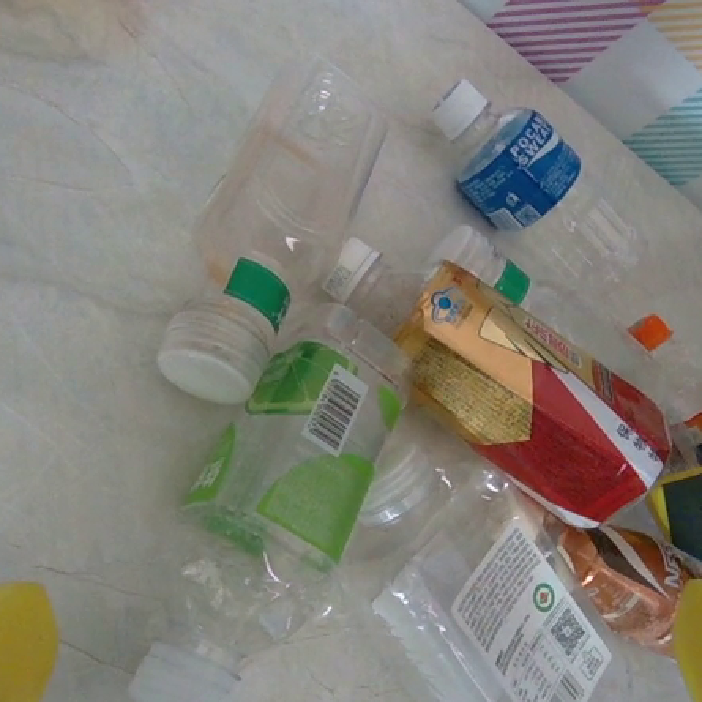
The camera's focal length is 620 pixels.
How far above or below the gripper's pointing line does the white label at (x=548, y=655) sit in the in-hand camera? 0.156 meters down.
How far the fingers are from the orange cap? 0.413 meters.
what's the forward distance to the white label at (x=548, y=655) from the fingertips along the tool axis 0.123 meters.
Before grasping the white label at (x=548, y=655), should you move the gripper right? Yes.
